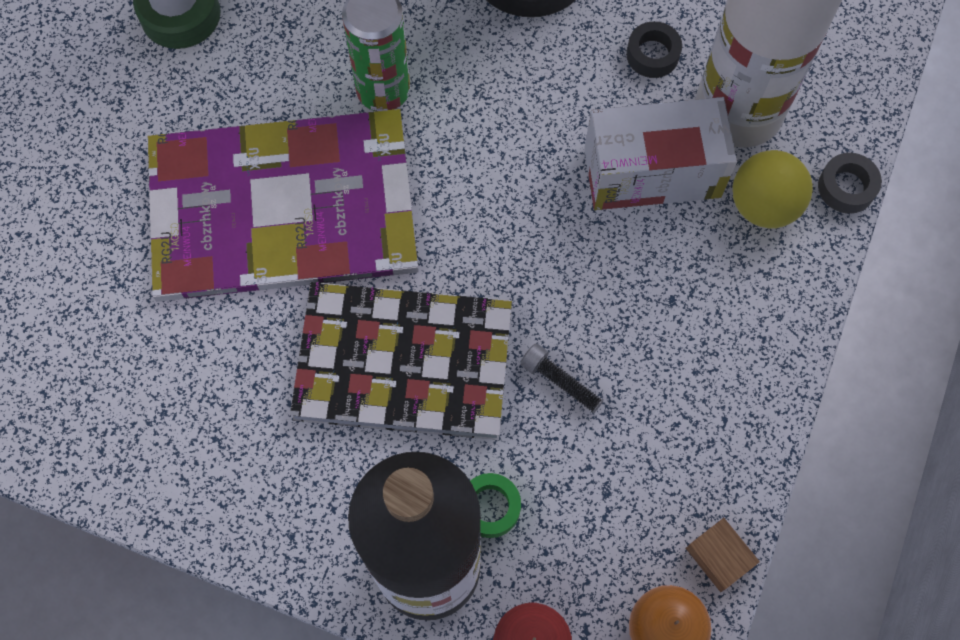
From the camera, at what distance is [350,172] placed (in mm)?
1125

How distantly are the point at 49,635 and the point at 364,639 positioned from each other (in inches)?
32.33

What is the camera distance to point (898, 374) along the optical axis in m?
1.759

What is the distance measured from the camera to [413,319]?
107.0 cm

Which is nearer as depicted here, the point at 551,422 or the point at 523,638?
the point at 523,638

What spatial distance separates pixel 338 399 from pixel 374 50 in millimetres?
308

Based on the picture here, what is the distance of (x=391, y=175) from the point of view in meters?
1.124

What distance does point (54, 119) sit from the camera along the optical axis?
1.159 meters

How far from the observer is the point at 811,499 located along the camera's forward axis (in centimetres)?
169.6

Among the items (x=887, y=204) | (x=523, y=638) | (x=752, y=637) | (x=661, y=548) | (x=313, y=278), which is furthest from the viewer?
(x=887, y=204)

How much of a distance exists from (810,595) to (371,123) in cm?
94.4

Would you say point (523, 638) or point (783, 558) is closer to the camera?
point (523, 638)

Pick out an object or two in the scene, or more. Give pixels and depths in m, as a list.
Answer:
- bottle [418, 533]: 0.746 m

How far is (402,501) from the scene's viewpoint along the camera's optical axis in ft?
2.361

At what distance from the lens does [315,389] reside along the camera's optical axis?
104.8 cm

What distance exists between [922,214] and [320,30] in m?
1.071

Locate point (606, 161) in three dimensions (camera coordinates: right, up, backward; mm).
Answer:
(112, 140, -1060)

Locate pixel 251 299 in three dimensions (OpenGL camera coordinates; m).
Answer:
(-0.209, 0.019, -1.096)
